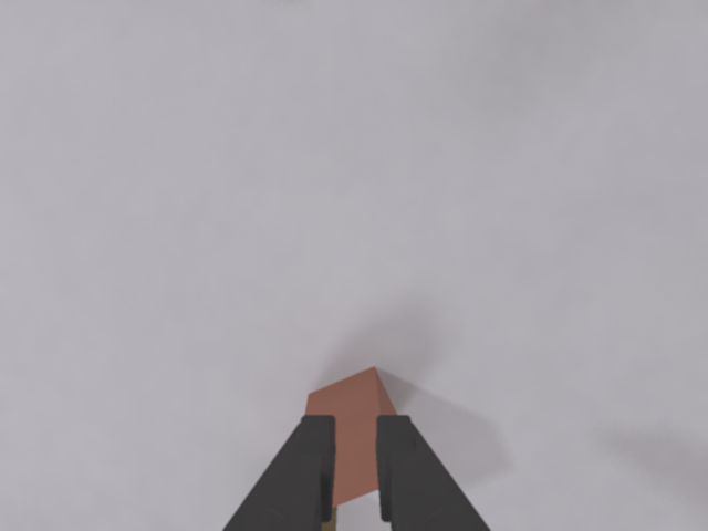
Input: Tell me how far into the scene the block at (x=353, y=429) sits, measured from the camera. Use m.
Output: 0.159 metres
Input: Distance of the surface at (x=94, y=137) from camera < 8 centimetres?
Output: no
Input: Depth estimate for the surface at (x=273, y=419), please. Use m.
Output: 0.204 metres
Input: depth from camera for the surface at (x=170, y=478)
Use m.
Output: 0.211 metres
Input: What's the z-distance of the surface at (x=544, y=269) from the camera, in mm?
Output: 190 millimetres
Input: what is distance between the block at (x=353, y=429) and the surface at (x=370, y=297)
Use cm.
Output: 5.7 centimetres
